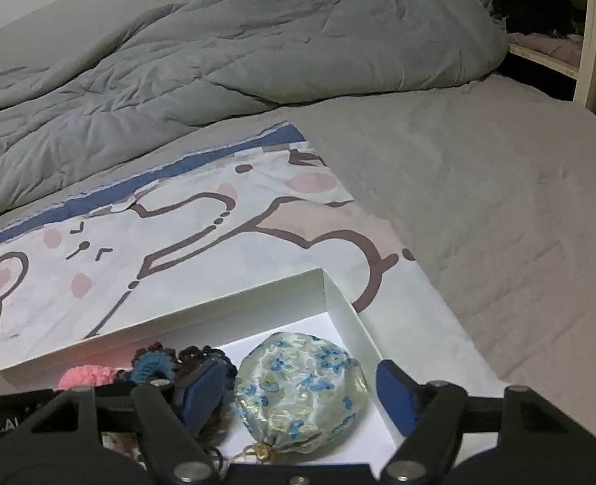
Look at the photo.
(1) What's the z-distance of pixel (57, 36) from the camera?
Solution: 32.5 inches
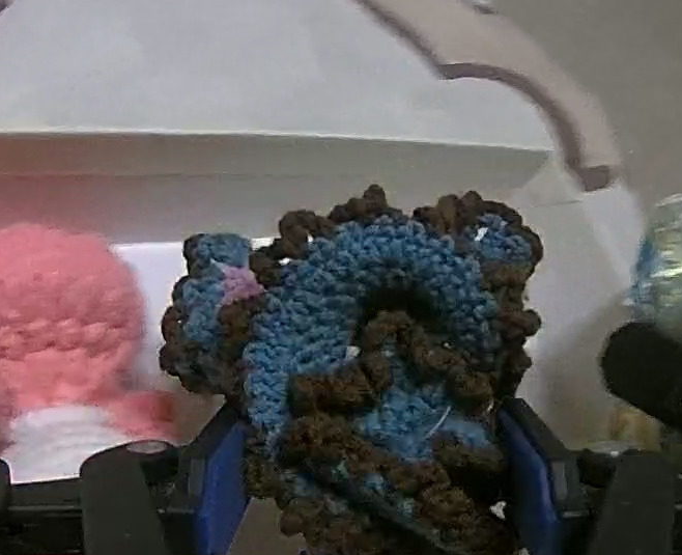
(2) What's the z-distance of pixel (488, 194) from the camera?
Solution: 11.7 inches
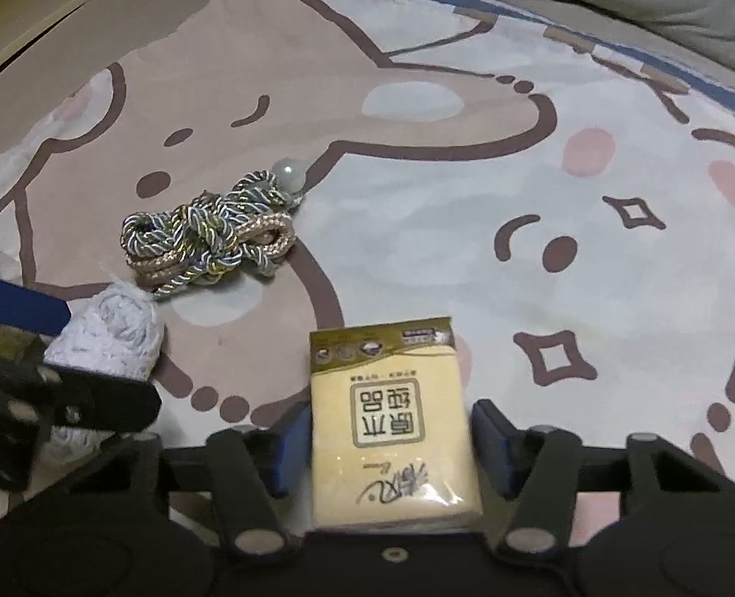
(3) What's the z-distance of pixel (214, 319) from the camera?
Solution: 8.3 inches
